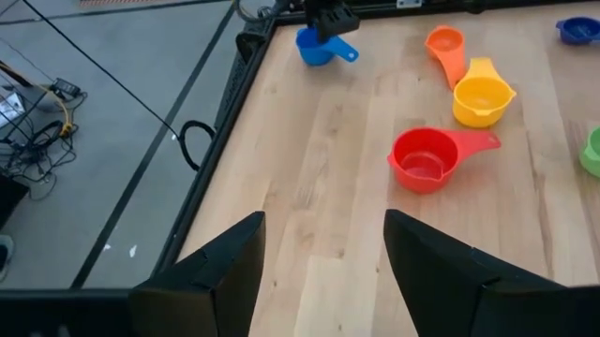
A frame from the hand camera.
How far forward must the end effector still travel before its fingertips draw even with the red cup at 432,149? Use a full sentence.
Ignoring sideways offset, the red cup at 432,149 is ahead of the fingertips along the gripper's axis by 331 millimetres.
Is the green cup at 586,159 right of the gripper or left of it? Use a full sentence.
For alignment with the green cup at 586,159, the direction of travel is right.
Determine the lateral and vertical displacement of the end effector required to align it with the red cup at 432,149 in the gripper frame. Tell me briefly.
It's 179 millimetres to the right and 65 millimetres down.
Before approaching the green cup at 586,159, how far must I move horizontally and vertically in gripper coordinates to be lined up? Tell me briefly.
You'd move 342 millimetres to the right and 58 millimetres down.
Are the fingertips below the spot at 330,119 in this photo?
Yes.
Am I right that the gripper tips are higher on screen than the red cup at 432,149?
No.
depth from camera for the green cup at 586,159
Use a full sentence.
The photo places the green cup at 586,159 at a depth of 373 millimetres.
